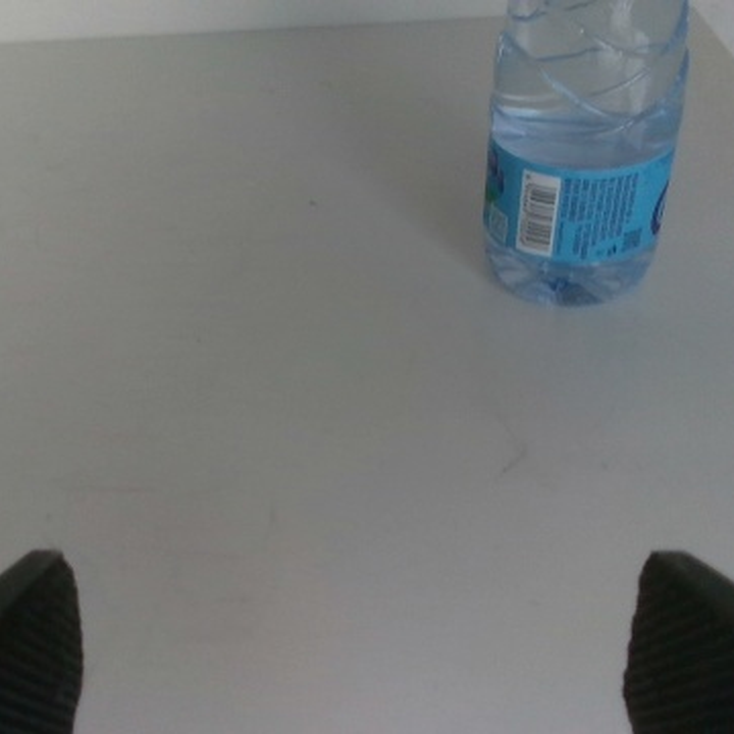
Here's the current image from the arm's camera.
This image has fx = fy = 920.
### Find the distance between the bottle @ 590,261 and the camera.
32.9 cm

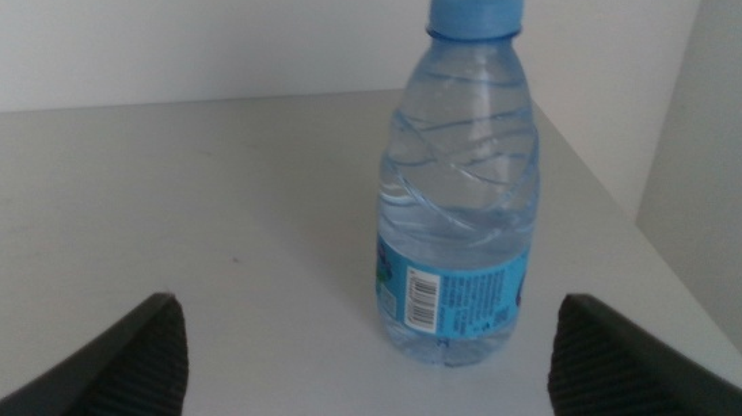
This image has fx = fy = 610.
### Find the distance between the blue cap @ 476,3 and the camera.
20.8 cm

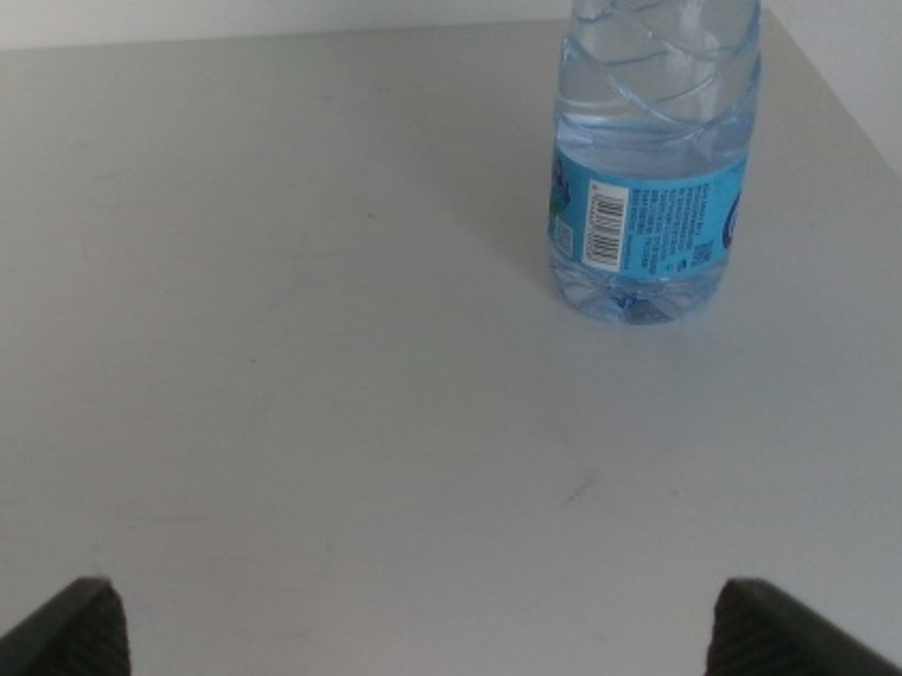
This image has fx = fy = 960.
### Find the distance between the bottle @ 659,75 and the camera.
29.8 cm

